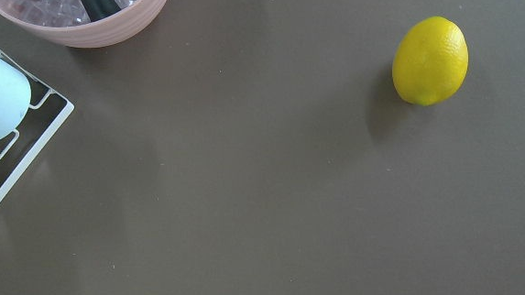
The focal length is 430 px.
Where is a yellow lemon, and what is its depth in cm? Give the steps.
Location: (430, 62)
Edge pixels: (430, 17), (430, 104)
Size in pixels = 104 − 17 = 87 px
Physical size ≈ 8.3 cm
Distance from the camera = focal length × physical size / size in pixels = 430 × 8.3 / 87 = 41.0 cm
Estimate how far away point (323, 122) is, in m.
0.438
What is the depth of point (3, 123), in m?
0.353
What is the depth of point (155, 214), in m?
0.426
